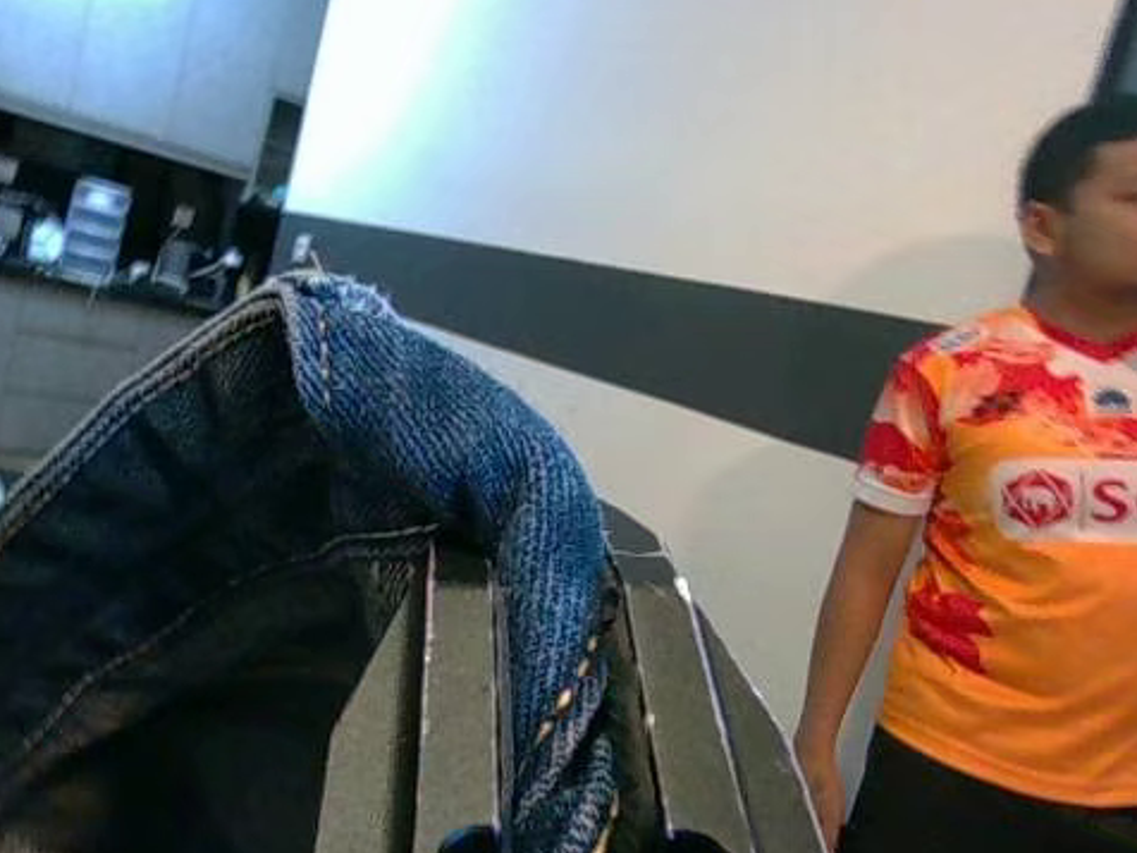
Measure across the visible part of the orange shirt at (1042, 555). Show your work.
Physical size ≈ 48.2 cm
Endpoints: (1042, 326), (1042, 796)
Size in the image = 796 - 326 = 470 px
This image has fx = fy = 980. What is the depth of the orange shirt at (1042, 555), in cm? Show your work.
Distance = focal length * physical size / size in the image = 980 * 48.2 / 470 = 100.5 cm
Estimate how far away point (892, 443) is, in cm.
106.7
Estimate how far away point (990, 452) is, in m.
0.981
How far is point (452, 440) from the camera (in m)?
0.092
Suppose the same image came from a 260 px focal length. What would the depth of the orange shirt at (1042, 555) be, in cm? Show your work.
Distance = focal length * physical size / size in the image = 260 * 48.2 / 470 = 26.7 cm
